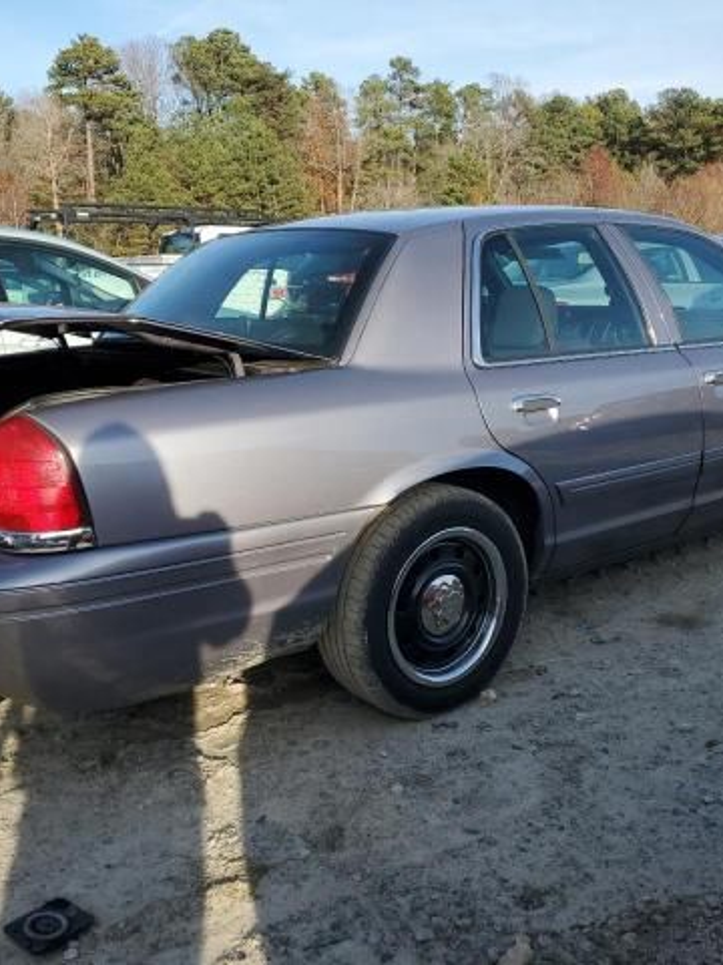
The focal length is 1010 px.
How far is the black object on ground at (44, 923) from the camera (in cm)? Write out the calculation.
Endpoints: (16, 947), (84, 909)
True span ≈ 17.6 cm
Span in pixels = √((84 − 16)² + (947 − 909)²) = 78 px
Depth = focal length × true span / span in pixels = 1010 × 17.6 / 78 = 227.9 cm
